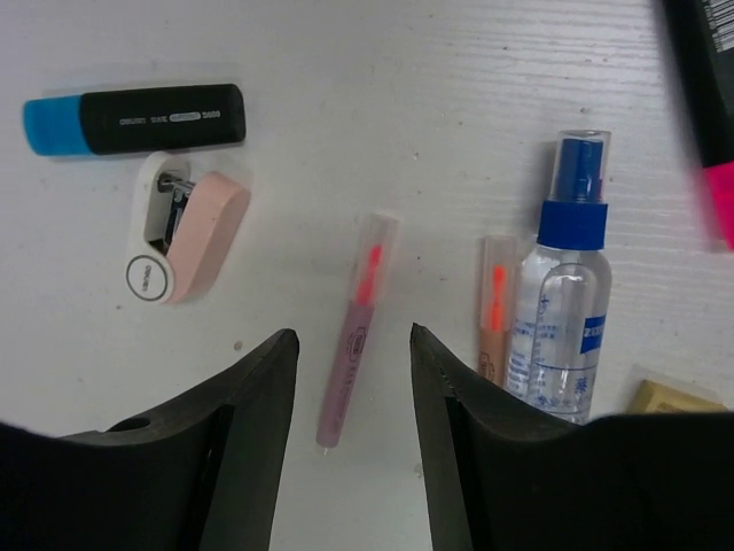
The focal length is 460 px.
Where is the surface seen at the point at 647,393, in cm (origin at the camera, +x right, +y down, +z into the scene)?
(11.3, 4.6, 18.2)

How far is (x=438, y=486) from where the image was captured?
0.096m

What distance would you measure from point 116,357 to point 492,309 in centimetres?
20.0

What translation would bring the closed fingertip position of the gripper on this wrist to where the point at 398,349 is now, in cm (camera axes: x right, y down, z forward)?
(1.9, 1.3, 5.8)

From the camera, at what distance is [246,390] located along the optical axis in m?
0.092

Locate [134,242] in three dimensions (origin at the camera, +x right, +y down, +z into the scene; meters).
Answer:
(-0.101, -0.015, 0.195)

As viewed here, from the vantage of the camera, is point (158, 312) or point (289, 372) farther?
point (158, 312)

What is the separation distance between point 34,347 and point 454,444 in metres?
0.275

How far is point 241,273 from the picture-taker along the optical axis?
216mm

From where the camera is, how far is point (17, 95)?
221 mm

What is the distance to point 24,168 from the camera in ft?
0.755

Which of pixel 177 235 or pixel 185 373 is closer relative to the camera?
pixel 177 235

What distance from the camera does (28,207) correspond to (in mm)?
235

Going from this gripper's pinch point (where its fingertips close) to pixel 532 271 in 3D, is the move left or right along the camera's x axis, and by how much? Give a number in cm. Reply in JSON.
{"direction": "right", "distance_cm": 6.7}

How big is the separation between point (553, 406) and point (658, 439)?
0.150 meters

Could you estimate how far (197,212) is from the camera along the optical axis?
0.619 ft

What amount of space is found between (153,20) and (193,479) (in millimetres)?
207

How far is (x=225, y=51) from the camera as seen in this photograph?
0.633ft

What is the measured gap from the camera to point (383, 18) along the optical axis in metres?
0.176

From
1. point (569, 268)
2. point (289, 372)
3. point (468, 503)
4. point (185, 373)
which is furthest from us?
point (185, 373)

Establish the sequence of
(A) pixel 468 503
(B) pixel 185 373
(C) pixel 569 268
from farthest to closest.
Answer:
(B) pixel 185 373
(C) pixel 569 268
(A) pixel 468 503

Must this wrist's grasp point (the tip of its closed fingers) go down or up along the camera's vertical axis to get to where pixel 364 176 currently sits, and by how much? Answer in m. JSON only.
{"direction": "up", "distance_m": 0.063}

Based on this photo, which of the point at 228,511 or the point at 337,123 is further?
the point at 337,123

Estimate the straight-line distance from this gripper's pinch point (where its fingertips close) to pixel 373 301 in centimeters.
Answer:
5.6

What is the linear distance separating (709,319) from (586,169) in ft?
0.270

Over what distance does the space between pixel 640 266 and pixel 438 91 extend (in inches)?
4.15

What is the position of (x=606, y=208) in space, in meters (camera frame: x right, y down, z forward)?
(0.082, -0.024, 0.156)
